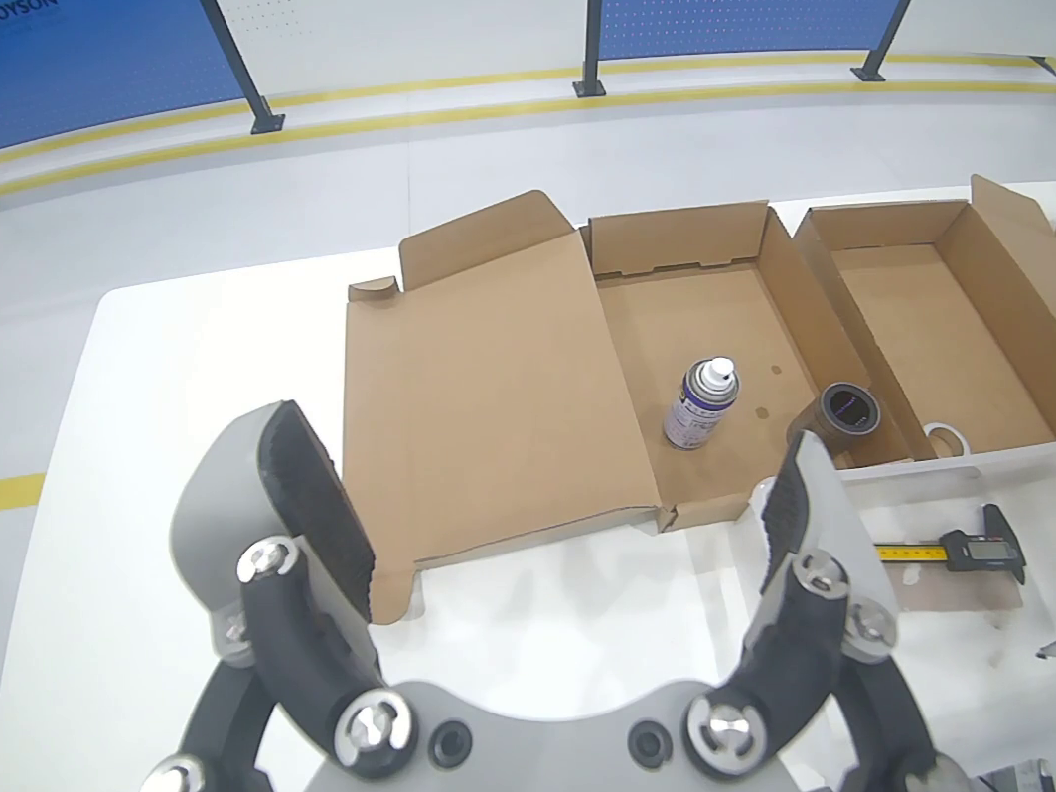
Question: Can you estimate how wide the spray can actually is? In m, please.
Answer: 0.042 m.

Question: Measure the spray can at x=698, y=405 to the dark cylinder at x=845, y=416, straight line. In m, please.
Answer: 0.143 m.

